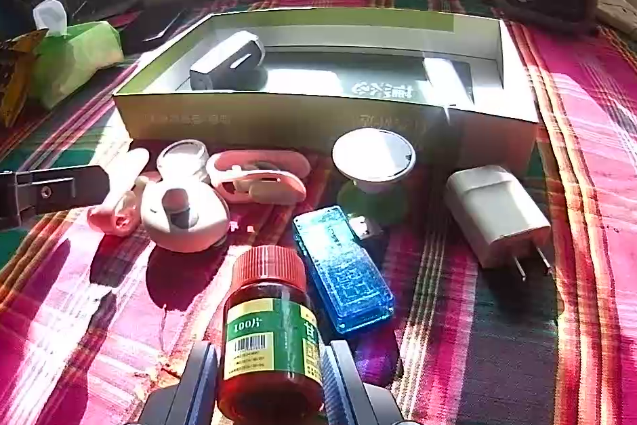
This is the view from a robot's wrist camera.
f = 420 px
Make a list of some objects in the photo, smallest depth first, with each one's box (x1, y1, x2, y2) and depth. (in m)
white power adapter: [445, 165, 551, 279], 0.142 m
white round plastic device: [332, 128, 416, 194], 0.160 m
white round plastic device: [141, 178, 230, 254], 0.177 m
pink plastic clip: [207, 150, 311, 205], 0.190 m
open cardboard box: [115, 7, 538, 174], 0.224 m

